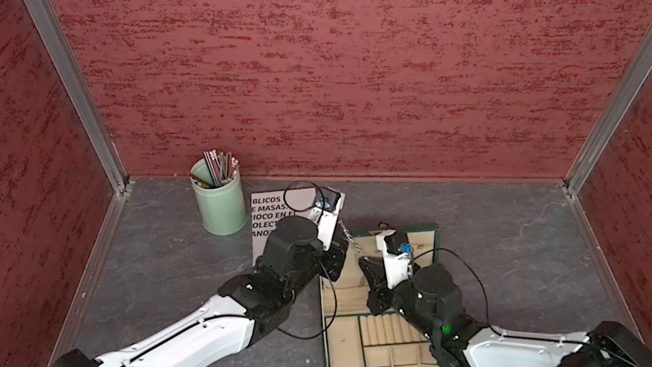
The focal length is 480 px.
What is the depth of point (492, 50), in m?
0.984
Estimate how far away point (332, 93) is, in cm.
106.8
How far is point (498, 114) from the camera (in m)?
1.112
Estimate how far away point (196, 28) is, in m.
0.947
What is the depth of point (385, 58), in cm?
100.1
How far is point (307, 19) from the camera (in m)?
0.929
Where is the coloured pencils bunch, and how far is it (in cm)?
(220, 168), 106.3 cm
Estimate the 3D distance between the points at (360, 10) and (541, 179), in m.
0.678
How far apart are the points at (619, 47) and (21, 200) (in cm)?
121.8
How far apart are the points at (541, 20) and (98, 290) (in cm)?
107.0
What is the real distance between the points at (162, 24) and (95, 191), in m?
0.459
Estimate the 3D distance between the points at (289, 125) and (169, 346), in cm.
73.5
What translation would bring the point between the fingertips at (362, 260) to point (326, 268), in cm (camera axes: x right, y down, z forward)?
-6.6, 0.1, -13.5
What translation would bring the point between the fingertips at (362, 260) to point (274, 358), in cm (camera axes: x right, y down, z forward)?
-16.9, 19.3, 4.4
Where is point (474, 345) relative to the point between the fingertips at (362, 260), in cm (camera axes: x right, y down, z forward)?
13.7, 10.0, -22.8
